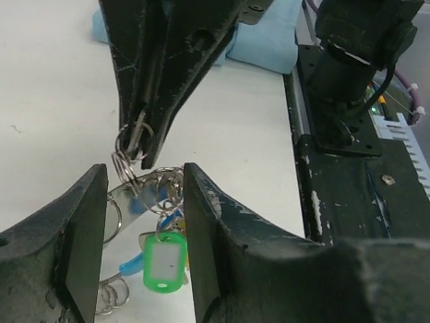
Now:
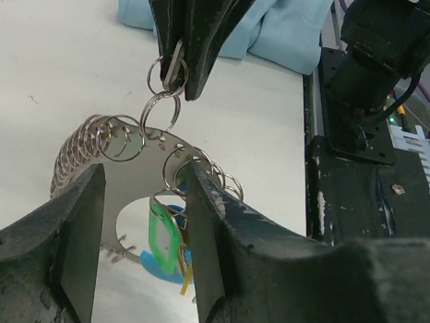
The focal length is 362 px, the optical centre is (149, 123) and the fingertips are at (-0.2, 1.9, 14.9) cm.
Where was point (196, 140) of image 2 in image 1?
[185, 153]
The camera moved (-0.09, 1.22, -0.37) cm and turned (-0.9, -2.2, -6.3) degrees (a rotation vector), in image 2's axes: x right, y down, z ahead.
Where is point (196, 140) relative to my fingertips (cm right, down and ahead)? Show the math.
Same point in image 1: (185, 153)
Lens distortion: small
Corrected for the turn = (185, 153) rotated by (0.9, 2.2, 6.3) degrees = (196, 152)
Parallax in y = 152 - 140 = 12 px
Pixels from centre = 152 - 123 = 29 px
Depth = (focal length · move down - pixels from centre · move ahead) / parallax = (362 · 1.22 - 29 · (-0.37)) / 12 = (441.64 - (-10.73)) / 12 = 452.37 / 12 = 37.7 cm
Right of the camera = (x - centre x) · depth / focal length = (196 - 149) · 37.7 / 362 = 4.9 cm
Down from the camera = (y - centre y) · depth / focal length = (140 - 123) · 37.7 / 362 = 1.8 cm
From the fingertips = (right, down, depth) - fingertips = (4.9, 1.8, 37.7) - (-0.2, 1.9, 14.9) = (5.1, -0.1, 22.8) cm
If I closed now, would that point be between the fingertips? no
